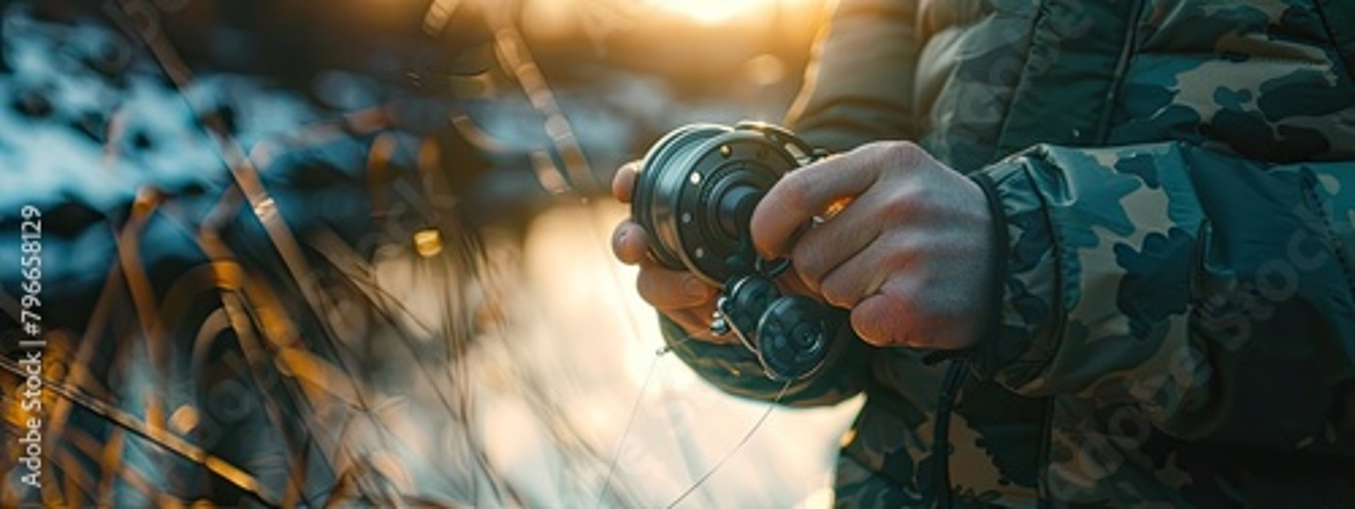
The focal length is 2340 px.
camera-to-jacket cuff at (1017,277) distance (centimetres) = 111.7
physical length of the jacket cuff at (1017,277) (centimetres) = 11.0
